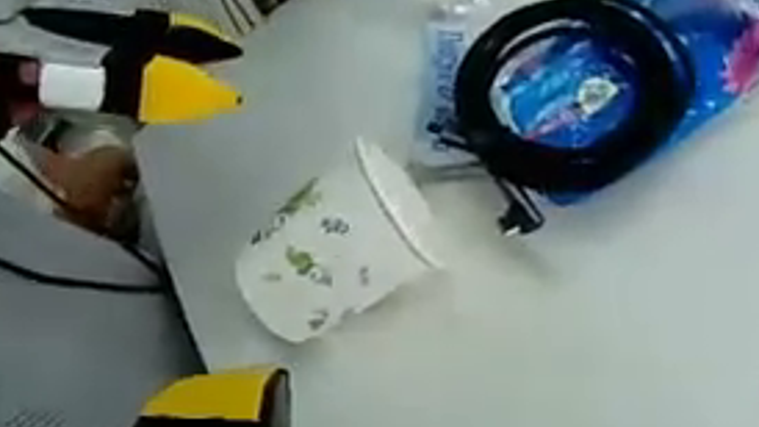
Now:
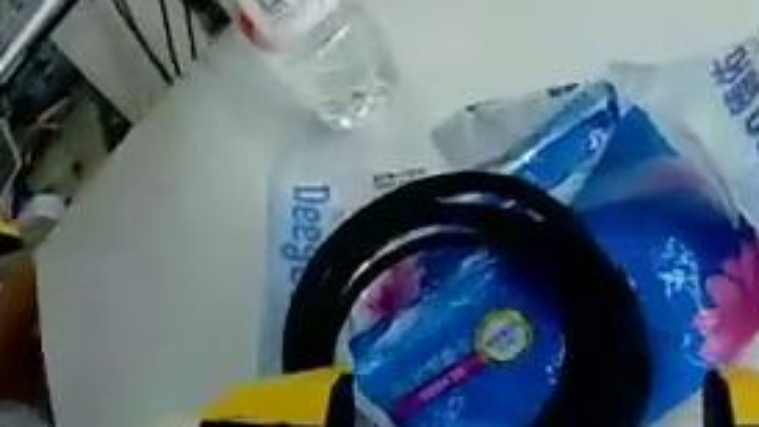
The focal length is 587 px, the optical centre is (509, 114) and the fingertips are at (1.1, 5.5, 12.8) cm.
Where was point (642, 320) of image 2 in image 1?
[691, 64]
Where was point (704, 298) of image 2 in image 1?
[722, 65]
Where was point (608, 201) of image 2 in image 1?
[667, 12]
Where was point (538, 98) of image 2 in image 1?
out of view
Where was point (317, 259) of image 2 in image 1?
[478, 41]
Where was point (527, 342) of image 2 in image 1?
[611, 96]
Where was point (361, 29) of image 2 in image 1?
out of view
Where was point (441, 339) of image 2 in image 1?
[555, 95]
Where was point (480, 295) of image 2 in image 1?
[581, 69]
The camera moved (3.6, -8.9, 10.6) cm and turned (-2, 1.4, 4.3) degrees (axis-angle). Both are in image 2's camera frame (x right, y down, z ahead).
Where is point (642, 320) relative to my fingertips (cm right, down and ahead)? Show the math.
Match in image 1: (691, 64)
Lens distortion: significant, but it mostly cancels in the depth
Corrected for the turn = (691, 64) rotated by (2, -1.4, -4.3) degrees = (671, 31)
Parallax in y = 31 − 320 = -289 px
Pixels from centre = 31 − 114 = -83 px
Depth = (focal length × move down − pixels from centre × move ahead) / parallax = (587 × (-8.9) − (-83) × 10.6) / (-289) = (-5224.3 − (-879.8)) / (-289) = -4344.5 / (-289) = 15.0 cm
Right of the camera ≈ 3.6 cm
Down from the camera ≈ 5.6 cm
Offset = (right, down, depth) − fingertips = (3.6, 5.6, 15.0) − (1.1, 5.5, 12.8) = (2.5, 0.1, 2.2) cm
If I closed now, would that point be between the fingertips? no
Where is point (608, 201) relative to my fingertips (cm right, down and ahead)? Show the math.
Match in image 1: (667, 12)
Lens distortion: small
Corrected for the turn = (667, 12) rotated by (2, -1.4, -4.3) degrees = (644, -20)
Parallax in y = -20 − 201 = -221 px
Pixels from centre = -20 − 114 = -134 px
Depth = (focal length × move down − pixels from centre × move ahead) / parallax = (587 × (-8.9) − (-134) × 10.6) / (-221) = (-5224.3 − (-1420.4)) / (-221) = -3803.9 / (-221) = 17.2 cm
Right of the camera = (x − centre x) × depth / focal length = (608 − 509) × 17.2 / 587 = 2.9 cm
Down from the camera = (y − centre y) × depth / focal length = (201 − 114) × 17.2 / 587 = 2.5 cm
Offset = (right, down, depth) − fingertips = (2.9, 2.5, 17.2) − (1.1, 5.5, 12.8) = (1.8, -3.0, 4.4) cm
If I closed now, would that point be between the fingertips? no
